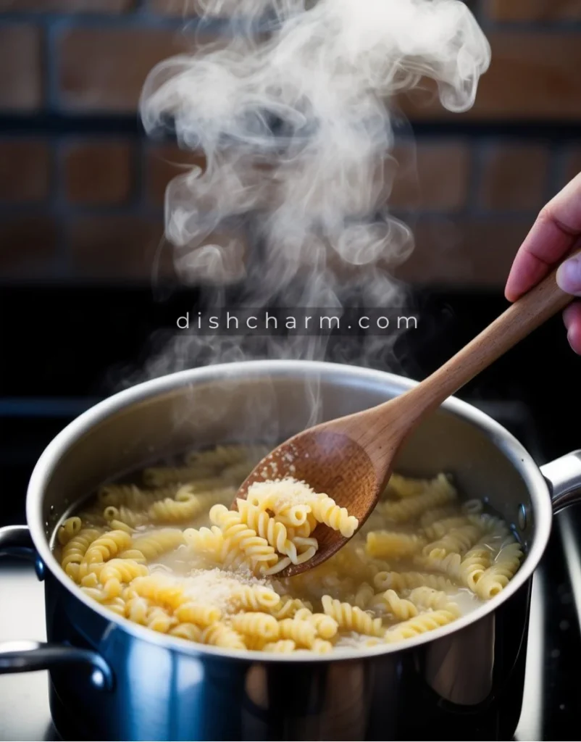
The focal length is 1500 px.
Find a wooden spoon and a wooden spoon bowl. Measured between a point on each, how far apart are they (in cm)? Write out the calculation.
Wooden spoon: at (390, 424), depth ≈ 69.7 cm
Wooden spoon bowl: at (324, 476), depth ≈ 70.9 cm
Gap across the image ≈ 4.0 cm
Depth gap = 70.9 - 69.7 = 1.2 cm
Straight-line distance = √(gap across the image² + depth gap²) = √(4.0² + 1.2²) = 4.2 cm
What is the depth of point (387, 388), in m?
0.746
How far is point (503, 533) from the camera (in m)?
0.725
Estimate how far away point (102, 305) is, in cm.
94.3
